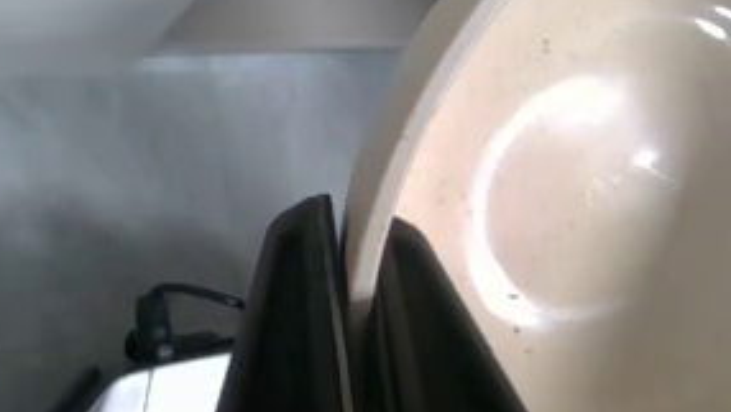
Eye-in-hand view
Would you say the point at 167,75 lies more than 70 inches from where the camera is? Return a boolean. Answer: false
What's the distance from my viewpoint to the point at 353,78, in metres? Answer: about 0.885 metres
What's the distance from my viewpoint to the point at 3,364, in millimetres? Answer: about 693 millimetres
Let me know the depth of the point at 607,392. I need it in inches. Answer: about 7.1 inches
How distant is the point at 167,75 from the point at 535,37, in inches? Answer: about 26.3 inches
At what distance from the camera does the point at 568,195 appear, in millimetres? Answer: about 171 millimetres
